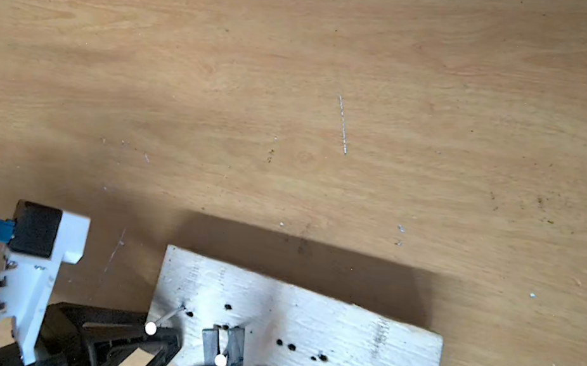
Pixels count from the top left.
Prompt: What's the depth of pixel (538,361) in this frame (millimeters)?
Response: 345

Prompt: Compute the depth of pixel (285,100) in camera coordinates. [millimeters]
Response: 397

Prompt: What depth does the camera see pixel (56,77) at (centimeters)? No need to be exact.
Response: 42

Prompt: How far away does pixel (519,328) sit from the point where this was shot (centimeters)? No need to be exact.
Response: 35

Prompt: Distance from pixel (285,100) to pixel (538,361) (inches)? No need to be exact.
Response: 10

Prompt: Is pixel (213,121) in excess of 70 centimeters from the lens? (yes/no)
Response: no

